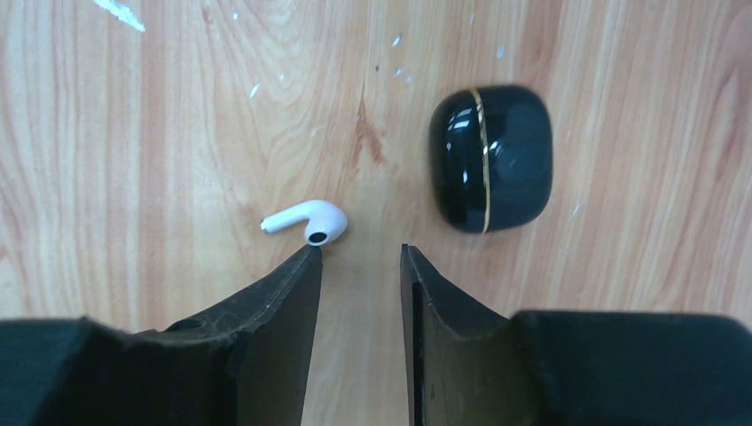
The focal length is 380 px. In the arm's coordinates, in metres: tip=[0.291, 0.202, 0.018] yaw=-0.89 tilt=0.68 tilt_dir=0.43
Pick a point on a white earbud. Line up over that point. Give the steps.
White earbud: pixel (325, 216)
Going straight down, the gripper lands at: (355, 252)
Error right in the image ≈ -0.012 m
Error up in the image ≈ 0.016 m
Image right, in the arm's axes = (cos(yaw), sin(yaw)) = (cos(-0.89), sin(-0.89)) = (0.629, -0.777)
Image up, in the arm's axes = (-sin(yaw), cos(yaw)) = (0.777, 0.629)
Move = error right · image right + error up · image up = -0.012 · (0.629, -0.777) + 0.016 · (0.777, 0.629) = (0.005, 0.019) m
Target = tip + move = (0.291, 0.202) + (0.005, 0.019) = (0.296, 0.221) m
Length of the move = √(0.005² + 0.019²) = 0.01965 m
Already lined up (within 0.02 m)? 0.01965 < 0.02, so yes
